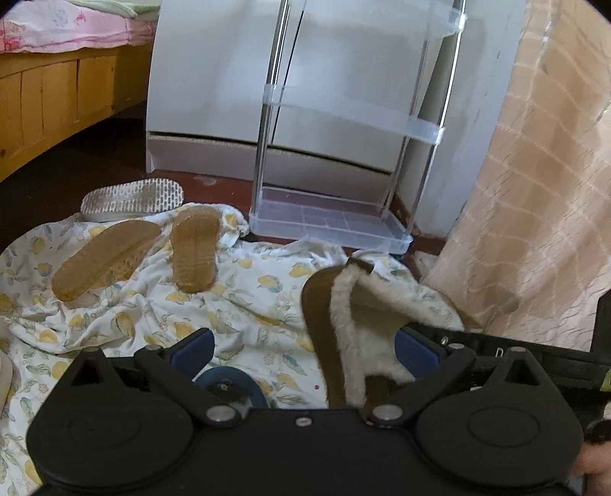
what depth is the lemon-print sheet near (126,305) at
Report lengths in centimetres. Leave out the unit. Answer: 33.3
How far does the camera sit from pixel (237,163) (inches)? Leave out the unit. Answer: 28.7
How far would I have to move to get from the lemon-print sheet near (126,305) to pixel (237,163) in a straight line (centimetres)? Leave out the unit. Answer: 51.4
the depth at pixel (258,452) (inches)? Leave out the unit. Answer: 1.8
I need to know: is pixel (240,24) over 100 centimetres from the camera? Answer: nope
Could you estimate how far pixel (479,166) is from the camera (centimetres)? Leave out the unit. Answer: 54.6
